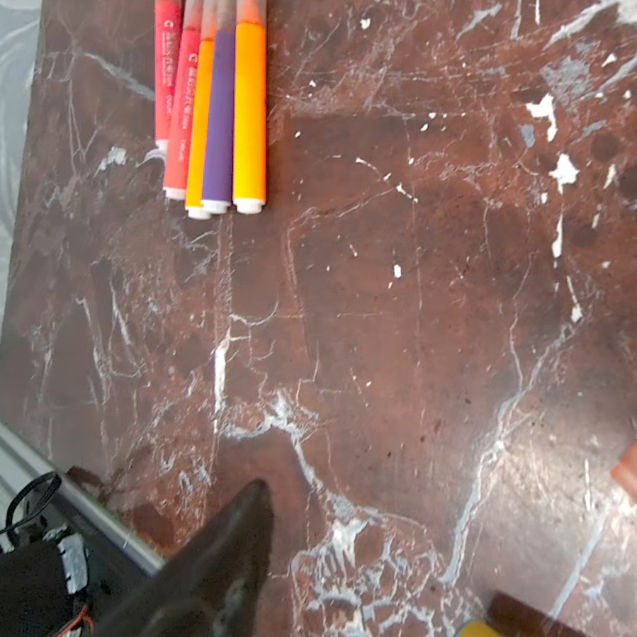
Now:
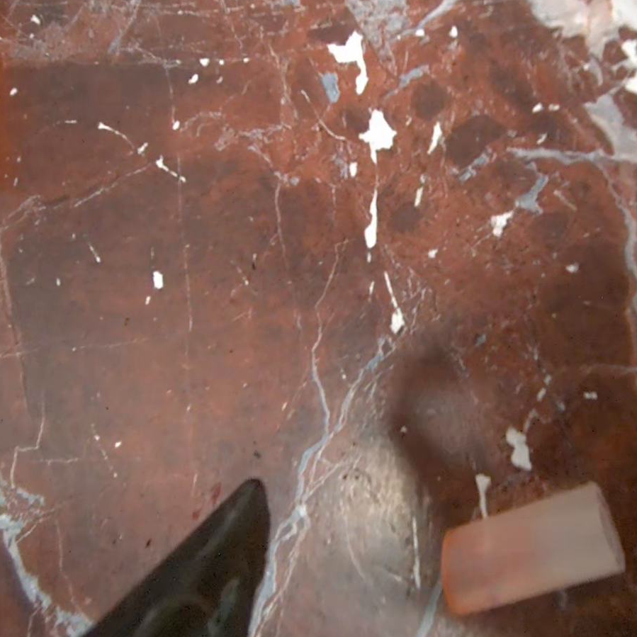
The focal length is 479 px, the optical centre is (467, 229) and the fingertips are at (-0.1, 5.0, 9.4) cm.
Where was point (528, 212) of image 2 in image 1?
out of view
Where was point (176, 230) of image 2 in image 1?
[411, 236]
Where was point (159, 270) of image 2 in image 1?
[399, 264]
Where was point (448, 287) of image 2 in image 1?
[617, 290]
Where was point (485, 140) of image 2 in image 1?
out of view
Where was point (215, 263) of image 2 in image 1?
[438, 261]
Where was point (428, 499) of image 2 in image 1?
[598, 447]
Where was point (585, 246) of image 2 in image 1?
out of view
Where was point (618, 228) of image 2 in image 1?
out of view
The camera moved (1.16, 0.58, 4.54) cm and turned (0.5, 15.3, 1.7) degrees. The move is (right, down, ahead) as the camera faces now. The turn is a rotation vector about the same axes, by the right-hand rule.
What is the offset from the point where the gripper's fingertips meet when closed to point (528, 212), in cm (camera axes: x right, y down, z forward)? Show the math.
Match in image 1: out of view, so can't triangulate
Depth by eye ≈ 11.4 cm
Right of the camera = (x - centre x) × depth / focal length = (528 - 467) × 11.4 / 479 = 1.5 cm
Down from the camera = (y - centre y) × depth / focal length = (212 - 229) × 11.4 / 479 = -0.4 cm
From the fingertips = (right, down, depth) - fingertips = (1.5, -0.4, 11.4) - (-0.1, 5.0, 9.4) = (1.6, -5.4, 2.0) cm
Between the fingers? no
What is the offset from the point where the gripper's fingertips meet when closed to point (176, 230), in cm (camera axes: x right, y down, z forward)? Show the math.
Match in image 1: (411, 236)
Lens distortion: small
Corrected for the turn = (411, 236) rotated by (-0.5, -15.3, -1.7) degrees = (274, 245)
Disparity in x = 274 - 176 = 98 px
Pixels from centre = 274 - 467 = -193 px
Depth = (focal length × move right - pixels from centre × move ahead) / disparity = (479 × 1.16 - (-193) × 4.54) / 98 = (555.64 - (-876.22)) / 98 = 1431.86 / 98 = 14.6 cm
Right of the camera = (x - centre x) × depth / focal length = (176 - 467) × 14.6 / 479 = -8.9 cm
Down from the camera = (y - centre y) × depth / focal length = (230 - 229) × 14.6 / 479 = 0.0 cm
From the fingertips = (right, down, depth) - fingertips = (-8.9, 0.0, 14.6) - (-0.1, 5.0, 9.4) = (-8.8, -5.0, 5.2) cm
Between the fingers? no
